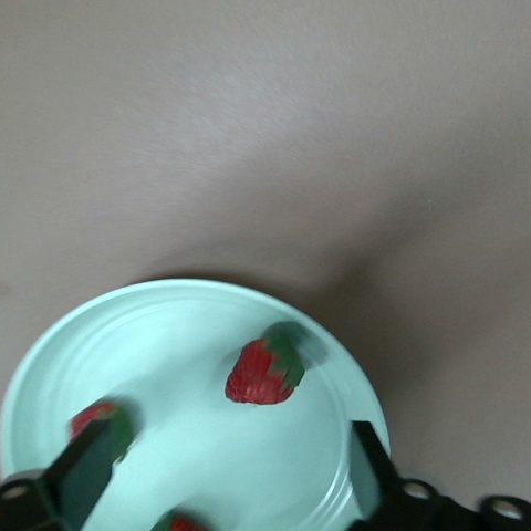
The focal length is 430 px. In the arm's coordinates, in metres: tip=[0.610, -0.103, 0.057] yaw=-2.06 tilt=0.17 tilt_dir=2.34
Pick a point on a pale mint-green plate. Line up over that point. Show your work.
Pale mint-green plate: pixel (45, 366)
Spot straight below the gripper: (240, 384)
Offset right in the picture ≈ -0.101 m
Offset up in the picture ≈ 0.002 m
Picture right, in the arm's axes = (cos(yaw), sin(yaw)) = (cos(-2.06), sin(-2.06)) = (-0.470, -0.883)
Picture up, in the arm's axes = (-sin(yaw), cos(yaw)) = (0.883, -0.470)
Move = offset right * picture right + offset up * picture up = -0.101 * (-0.470, -0.883) + 0.002 * (0.883, -0.470) = (0.049, 0.088) m
Goal = tip + move = (0.610, -0.103) + (0.049, 0.088) = (0.659, -0.015) m
Distance to move = sqrt(0.049^2 + 0.088^2) = 0.101 m
Lined up before the move (within 0.02 m)? 0.101 >= 0.02, so no
